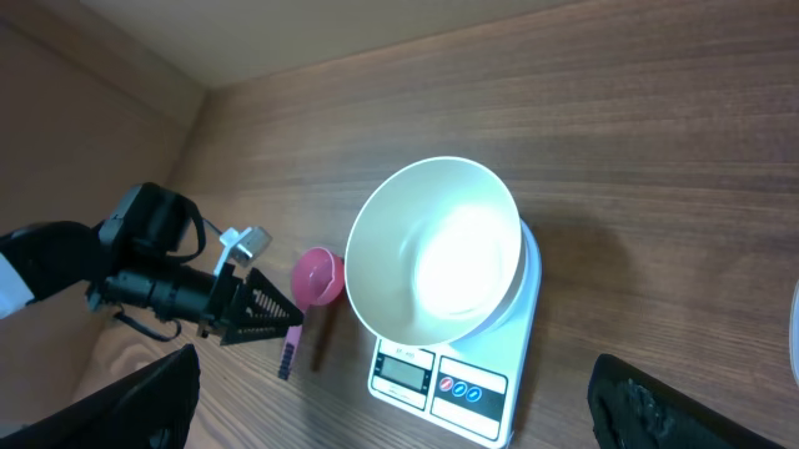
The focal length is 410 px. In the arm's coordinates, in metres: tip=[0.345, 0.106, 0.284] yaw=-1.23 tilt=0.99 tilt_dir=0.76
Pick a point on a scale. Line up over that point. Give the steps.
Scale: at (451, 382)
Where the gripper would land: (590, 401)
Gap right in the picture ≈ -0.114 m
Gap up in the picture ≈ 0.018 m
Picture right, in the arm's axes = (cos(yaw), sin(yaw)) = (cos(-1.23), sin(-1.23)) = (0.334, -0.942)
Picture up, in the arm's axes = (-sin(yaw), cos(yaw)) = (0.942, 0.334)
Move = gap right × picture right + gap up × picture up = -0.114 × (0.334, -0.942) + 0.018 × (0.942, 0.334) = (-0.021, 0.113) m
Goal = tip + move = (0.345, 0.106) + (-0.021, 0.113) = (0.324, 0.219) m
Length of the move = √((-0.021)² + 0.113²) = 0.115 m
Lined up already (within 0.02 m)? 0.115 ≥ 0.02, so no
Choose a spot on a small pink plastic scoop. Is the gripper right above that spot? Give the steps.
Small pink plastic scoop: at (317, 273)
Where the gripper would land: (590, 401)
Gap right in the picture ≈ -0.291 m
Gap up in the picture ≈ 0.152 m
Picture right, in the arm's axes = (cos(yaw), sin(yaw)) = (cos(-1.23), sin(-1.23)) = (0.334, -0.942)
Picture up, in the arm's axes = (-sin(yaw), cos(yaw)) = (0.942, 0.334)
Move = gap right × picture right + gap up × picture up = -0.291 × (0.334, -0.942) + 0.152 × (0.942, 0.334) = (0.046, 0.325) m
Goal = tip + move = (0.345, 0.106) + (0.046, 0.325) = (0.391, 0.431) m
Length of the move = √(0.046² + 0.325²) = 0.328 m
Lined up (within 0.02 m)? 0.328 ≥ 0.02, so no
